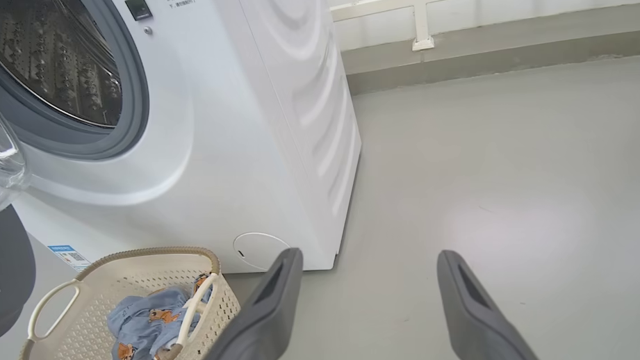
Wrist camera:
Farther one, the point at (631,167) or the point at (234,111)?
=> The point at (631,167)
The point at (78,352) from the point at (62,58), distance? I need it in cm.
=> 48.4 cm
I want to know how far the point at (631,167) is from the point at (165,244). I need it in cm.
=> 87.5 cm
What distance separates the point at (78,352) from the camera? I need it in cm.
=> 57.2 cm
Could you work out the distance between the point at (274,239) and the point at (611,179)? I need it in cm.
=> 62.0 cm
